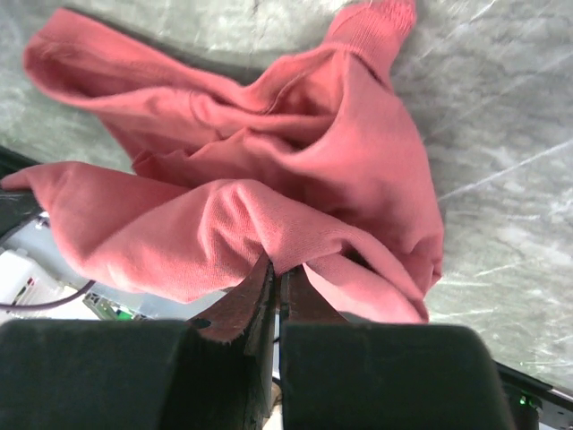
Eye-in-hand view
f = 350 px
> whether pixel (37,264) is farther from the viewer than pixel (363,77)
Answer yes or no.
Yes
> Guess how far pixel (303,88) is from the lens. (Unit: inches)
6.6
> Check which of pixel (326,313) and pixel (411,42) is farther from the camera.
pixel (411,42)
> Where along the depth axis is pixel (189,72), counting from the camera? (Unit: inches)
7.3
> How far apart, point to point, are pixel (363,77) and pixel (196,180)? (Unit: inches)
5.2
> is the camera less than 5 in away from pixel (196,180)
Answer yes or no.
No
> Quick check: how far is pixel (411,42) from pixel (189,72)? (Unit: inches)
4.4
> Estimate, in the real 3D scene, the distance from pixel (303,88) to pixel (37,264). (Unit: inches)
29.5
